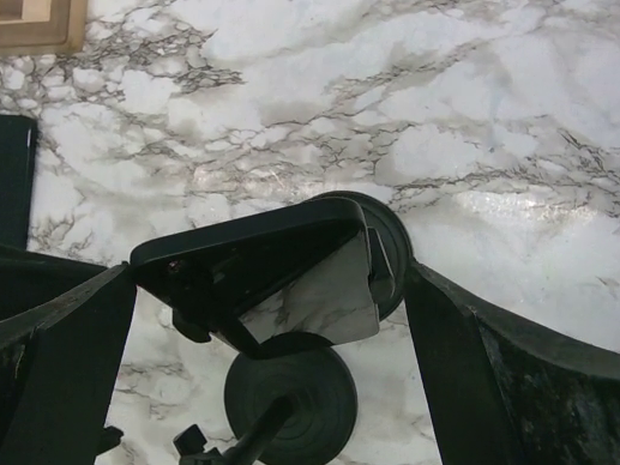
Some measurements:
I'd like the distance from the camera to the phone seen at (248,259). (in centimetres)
14 cm
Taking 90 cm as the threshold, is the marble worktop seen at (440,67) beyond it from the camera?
no
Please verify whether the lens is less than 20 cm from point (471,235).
no
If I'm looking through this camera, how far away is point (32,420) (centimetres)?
9 cm
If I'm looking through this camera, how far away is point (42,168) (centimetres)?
46 cm
